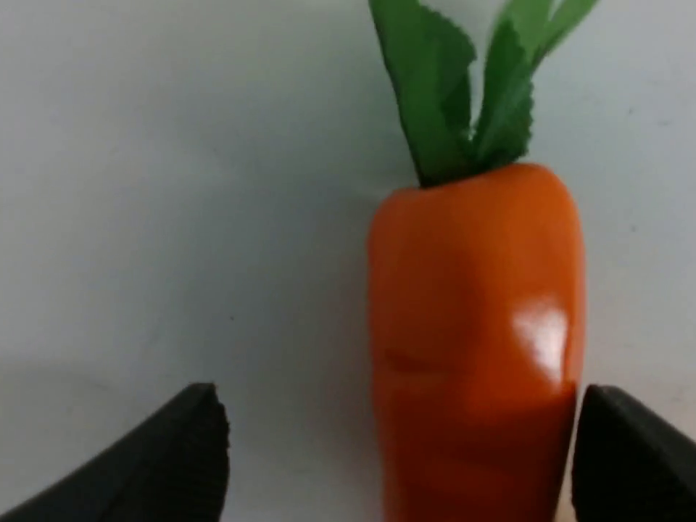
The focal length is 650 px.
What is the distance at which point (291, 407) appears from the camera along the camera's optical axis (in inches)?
5.24

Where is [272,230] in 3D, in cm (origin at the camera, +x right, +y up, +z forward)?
(-1.6, 0.7, 14.3)

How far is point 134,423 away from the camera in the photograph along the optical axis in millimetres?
131

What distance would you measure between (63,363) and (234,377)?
3.3cm

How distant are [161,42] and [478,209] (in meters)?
0.09

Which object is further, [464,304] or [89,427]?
[89,427]

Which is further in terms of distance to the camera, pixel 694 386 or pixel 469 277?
pixel 694 386

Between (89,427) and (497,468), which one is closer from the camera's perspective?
(497,468)

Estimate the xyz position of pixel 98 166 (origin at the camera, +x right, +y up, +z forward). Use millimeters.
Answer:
(-53, 20, 145)

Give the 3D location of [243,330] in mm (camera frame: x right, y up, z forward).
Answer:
(-21, -14, 137)

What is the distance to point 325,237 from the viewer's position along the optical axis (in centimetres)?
14.3

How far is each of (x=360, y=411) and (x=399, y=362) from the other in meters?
0.03

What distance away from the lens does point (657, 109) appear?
157mm

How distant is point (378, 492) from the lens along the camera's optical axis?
0.13 meters

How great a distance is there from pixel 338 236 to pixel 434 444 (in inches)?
2.07

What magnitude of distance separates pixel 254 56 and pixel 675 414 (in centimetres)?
12.3

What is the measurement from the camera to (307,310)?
0.14 meters

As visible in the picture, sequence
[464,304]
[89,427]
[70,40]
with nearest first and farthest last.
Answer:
[464,304]
[89,427]
[70,40]

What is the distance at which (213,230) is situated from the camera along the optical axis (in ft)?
0.47

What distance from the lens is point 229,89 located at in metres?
0.15

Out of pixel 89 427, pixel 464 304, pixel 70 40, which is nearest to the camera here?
pixel 464 304

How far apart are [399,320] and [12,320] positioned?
0.08 m

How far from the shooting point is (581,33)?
0.16 m
